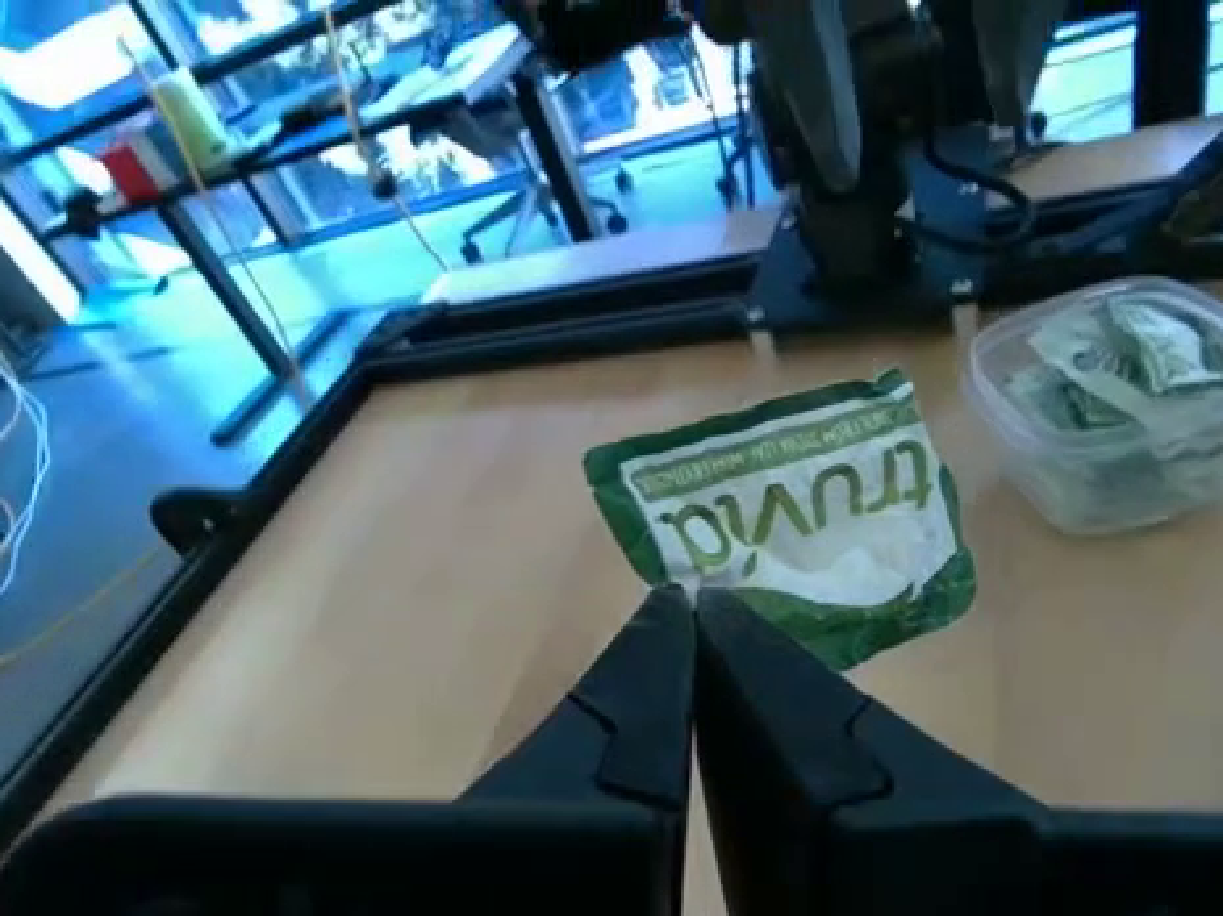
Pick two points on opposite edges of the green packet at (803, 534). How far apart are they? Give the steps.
Physical span ≈ 4.7 cm
Opposite edges: (644, 578), (956, 494)
Apparent span = sqrt((956 - 644)^2 + (578 - 494)^2) = 323 px
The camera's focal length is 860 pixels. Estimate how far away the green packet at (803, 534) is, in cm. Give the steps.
Depth = focal length * physical span / apparent span = 860 * 4.7 / 323 = 12.5 cm
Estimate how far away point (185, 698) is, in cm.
44.5
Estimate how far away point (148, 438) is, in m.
3.01
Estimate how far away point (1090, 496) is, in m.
0.31
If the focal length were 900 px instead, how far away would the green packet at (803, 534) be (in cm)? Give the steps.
Depth = focal length * physical span / apparent span = 900 * 4.7 / 323 = 13.1 cm
